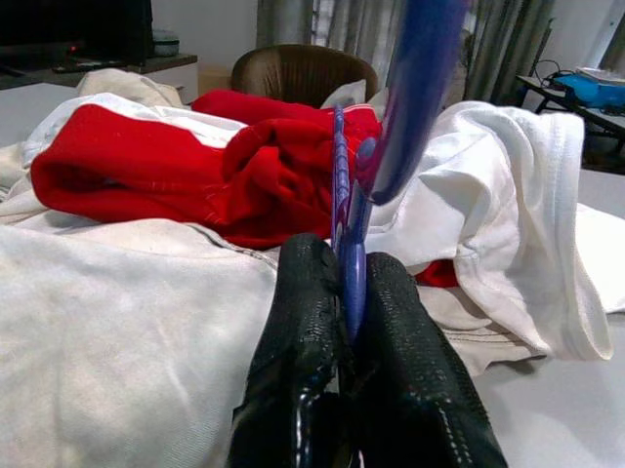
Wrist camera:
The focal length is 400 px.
(1) depth from camera for the surface at (x=549, y=239)
Answer in millimetres. Roughly is fine. Just the number.
Solution: 231
(2) If I'm looking through this camera, how far away is the surface at (x=187, y=429) (millimetres)? Roughly is fine. Just the number.
Solution: 180
(3) please estimate depth for the surface at (x=187, y=244)
Answer in millimetres. Roughly is fine. Just the number.
Solution: 253
(4) Between the surface at (x=525, y=280) and the surface at (x=62, y=203), what's the distance (millimetres)? Roughly is fine. Just the number.
Solution: 313
(5) From the camera, how far is the surface at (x=525, y=280) (millimetres)? Roughly is fine. Just the number.
Solution: 249
(6) If you measured straight from the surface at (x=549, y=239) to the surface at (x=389, y=296) with a ruler, what would you get (millimetres)? Roughly is fine. Just the number.
Solution: 203
(7) Camera distance of the surface at (x=62, y=203) (millimetres)? Roughly is fine. Just the number.
Solution: 275
